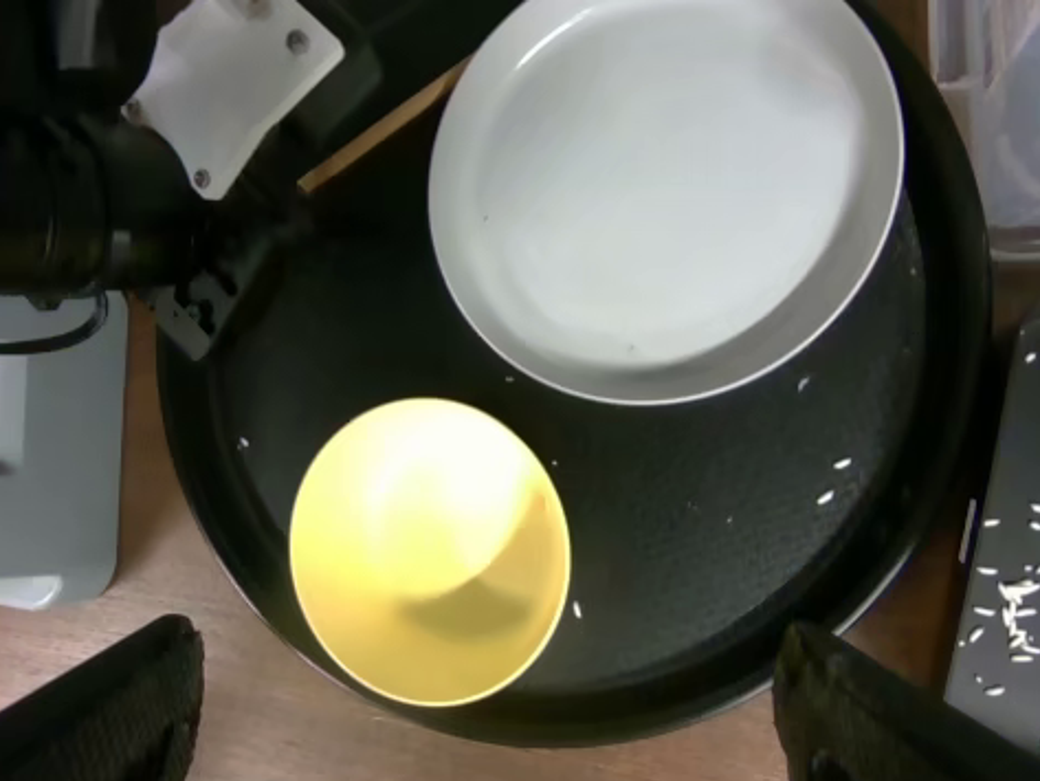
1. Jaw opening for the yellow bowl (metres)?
0.118 m
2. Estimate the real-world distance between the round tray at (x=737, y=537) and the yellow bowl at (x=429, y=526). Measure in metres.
0.131 m
